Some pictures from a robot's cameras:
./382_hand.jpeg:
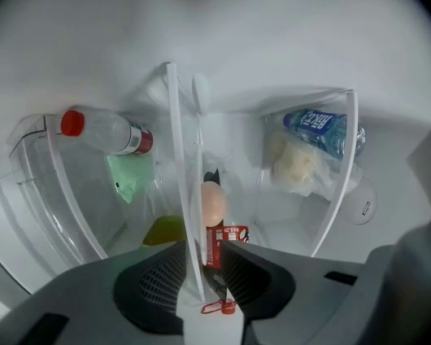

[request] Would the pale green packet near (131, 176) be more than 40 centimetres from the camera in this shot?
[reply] No
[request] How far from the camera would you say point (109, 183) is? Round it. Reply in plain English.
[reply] The depth is 33 centimetres.
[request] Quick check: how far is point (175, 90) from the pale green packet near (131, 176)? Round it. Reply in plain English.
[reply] They're about 22 centimetres apart.
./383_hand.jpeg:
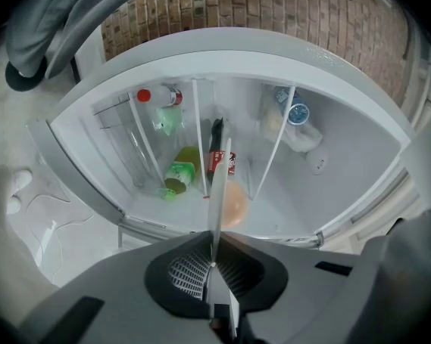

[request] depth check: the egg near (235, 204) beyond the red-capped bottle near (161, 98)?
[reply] No
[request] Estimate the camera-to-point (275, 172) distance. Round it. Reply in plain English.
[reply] Its depth is about 57 centimetres.
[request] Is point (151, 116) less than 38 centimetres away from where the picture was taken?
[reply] No
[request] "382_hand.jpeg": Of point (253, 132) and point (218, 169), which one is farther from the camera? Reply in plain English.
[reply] Looks like point (253, 132).
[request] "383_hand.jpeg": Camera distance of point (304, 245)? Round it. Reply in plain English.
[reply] Close to 31 centimetres.
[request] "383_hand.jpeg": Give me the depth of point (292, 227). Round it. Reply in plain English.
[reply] It's about 36 centimetres away.
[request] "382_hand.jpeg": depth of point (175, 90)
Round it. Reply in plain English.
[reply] Its depth is about 8 centimetres.
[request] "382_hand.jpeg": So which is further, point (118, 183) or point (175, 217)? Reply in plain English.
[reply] That would be point (175, 217).
